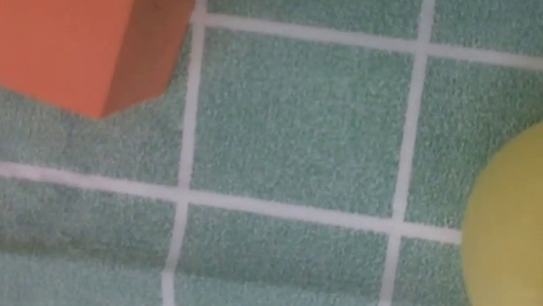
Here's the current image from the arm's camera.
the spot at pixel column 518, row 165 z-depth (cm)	13.1
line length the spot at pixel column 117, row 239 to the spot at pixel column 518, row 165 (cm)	9.6
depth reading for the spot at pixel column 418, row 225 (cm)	16.0
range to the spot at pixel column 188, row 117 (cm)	17.2
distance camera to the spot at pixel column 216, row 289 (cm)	17.6
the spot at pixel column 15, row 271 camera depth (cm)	19.0
